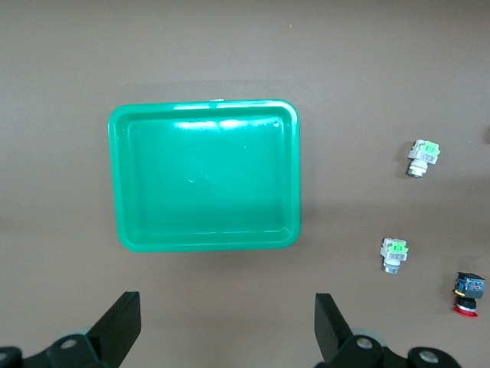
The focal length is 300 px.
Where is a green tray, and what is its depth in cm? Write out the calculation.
Pixel: (207, 172)
Edges: (112, 178), (298, 173)
Size in pixels = √((298 - 112)² + (178 - 173)²) = 186 px
Physical size ≈ 33.1 cm
Distance from the camera = focal length · physical size / size in pixels = 300 · 33.1 / 186 = 53.4 cm
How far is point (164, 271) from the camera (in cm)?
57.9
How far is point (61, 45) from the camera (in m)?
0.53
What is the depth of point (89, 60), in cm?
52.8
